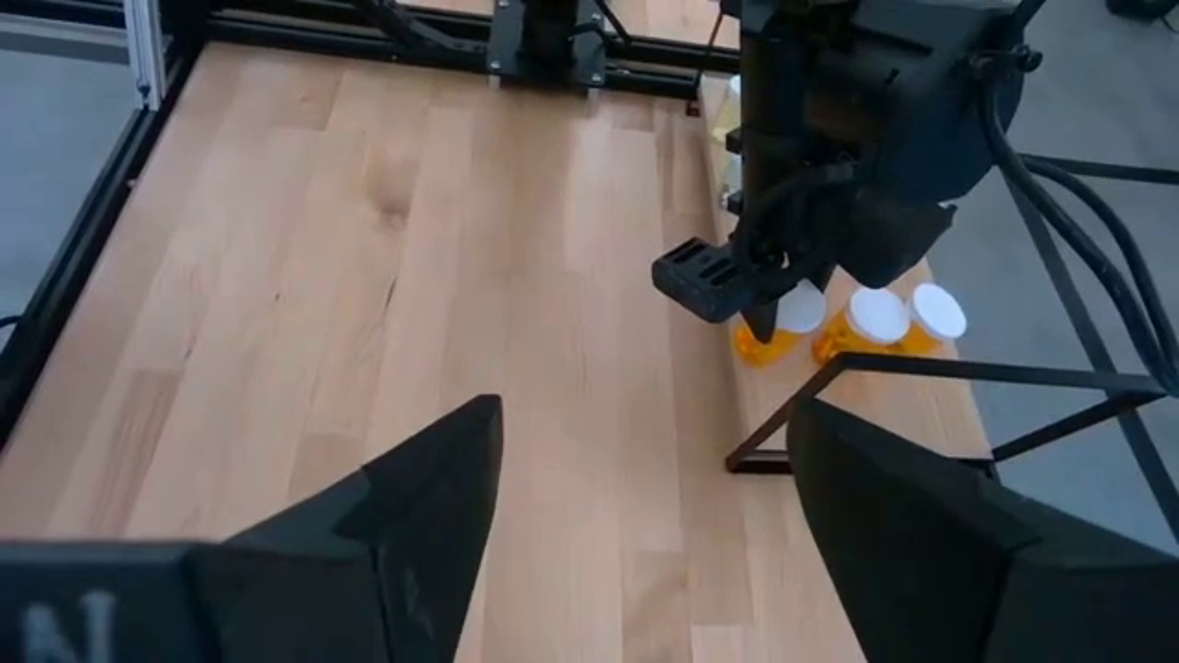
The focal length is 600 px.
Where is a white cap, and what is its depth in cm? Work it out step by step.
Position in the image: (934, 310)
Endpoints: (915, 289), (960, 335)
Span in the image = √((960 − 915)² + (335 − 289)²) = 64 px
True span ≈ 4.4 cm
Distance = focal length × true span / span in the image = 600 × 4.4 / 64 = 41.2 cm
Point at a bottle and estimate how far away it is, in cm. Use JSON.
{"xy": [870, 325], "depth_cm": 41.7}
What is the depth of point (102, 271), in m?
0.48
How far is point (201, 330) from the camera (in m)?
0.46
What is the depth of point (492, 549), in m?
0.41
